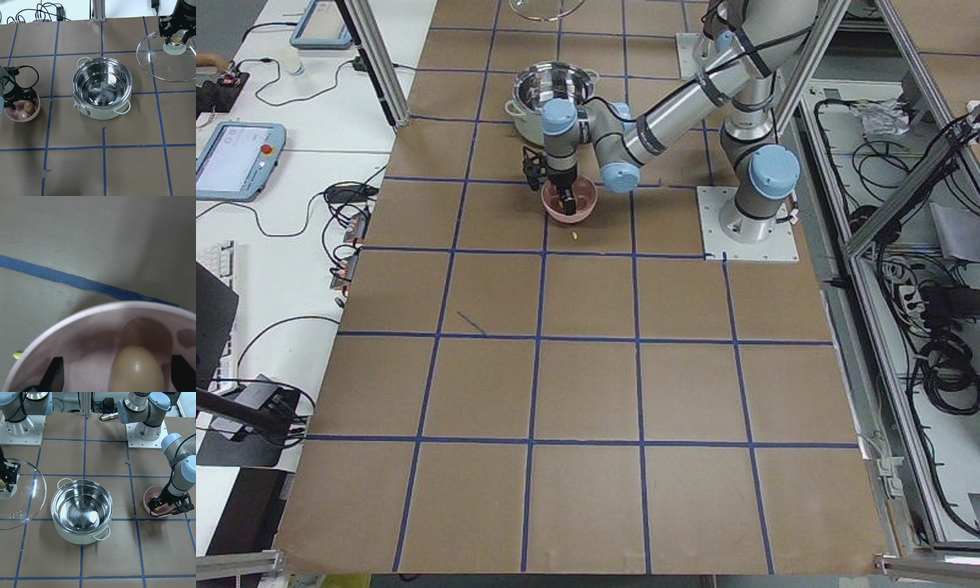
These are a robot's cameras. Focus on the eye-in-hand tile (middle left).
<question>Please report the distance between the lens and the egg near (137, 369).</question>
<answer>Roughly 14.3 centimeters.</answer>
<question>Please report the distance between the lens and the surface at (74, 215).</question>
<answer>Roughly 15.6 centimeters.</answer>
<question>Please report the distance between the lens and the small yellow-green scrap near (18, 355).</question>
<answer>Roughly 17.7 centimeters.</answer>
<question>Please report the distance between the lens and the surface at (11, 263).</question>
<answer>Roughly 16.4 centimeters.</answer>
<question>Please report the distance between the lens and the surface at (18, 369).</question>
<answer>Roughly 11.7 centimeters.</answer>
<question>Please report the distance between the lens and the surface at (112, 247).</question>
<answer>Roughly 16.0 centimeters.</answer>
